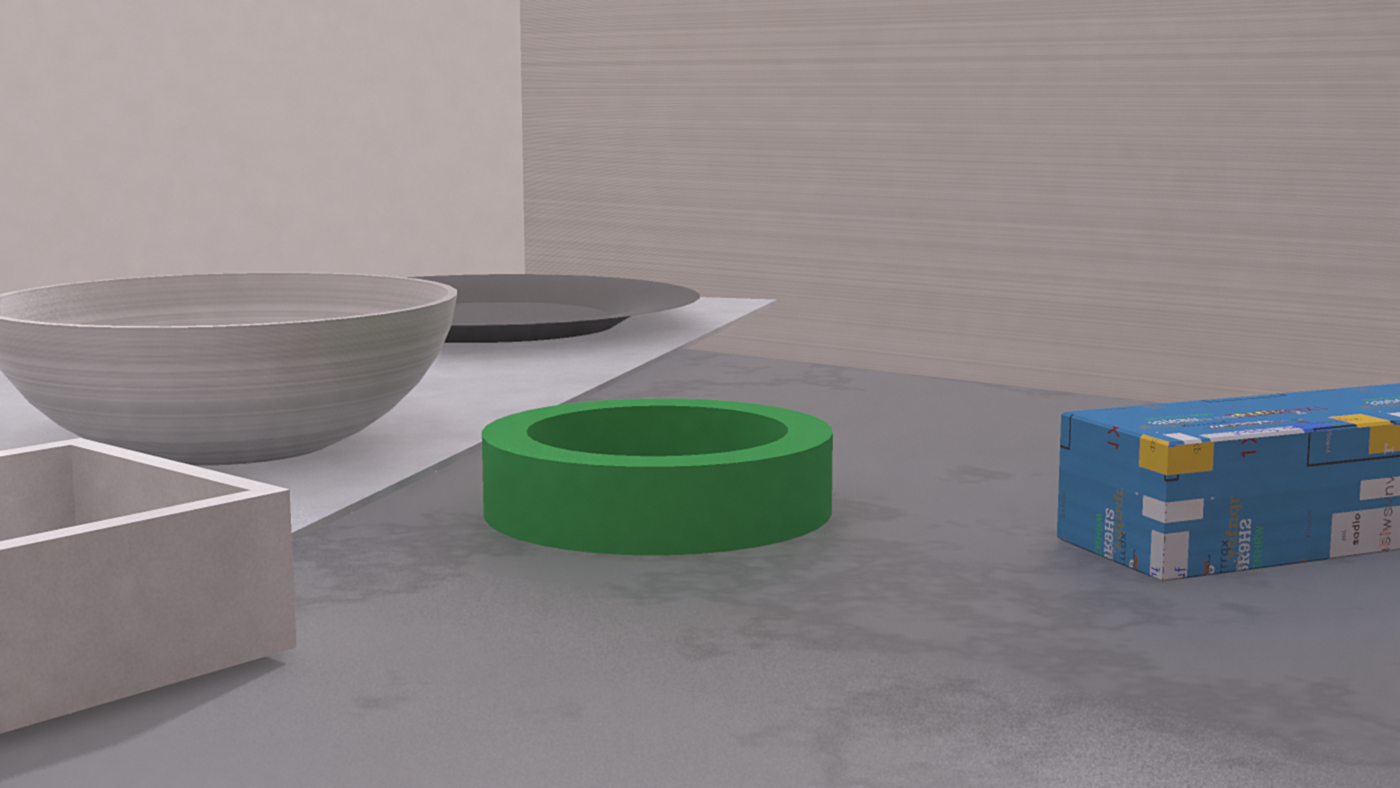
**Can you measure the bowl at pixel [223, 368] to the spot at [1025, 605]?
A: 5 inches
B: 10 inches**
B

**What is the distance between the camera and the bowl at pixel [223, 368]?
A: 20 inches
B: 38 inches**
A

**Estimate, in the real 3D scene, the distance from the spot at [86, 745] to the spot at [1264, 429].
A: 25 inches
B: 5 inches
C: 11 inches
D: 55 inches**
C

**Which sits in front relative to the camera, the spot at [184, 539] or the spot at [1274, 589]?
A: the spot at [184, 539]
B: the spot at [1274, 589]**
A

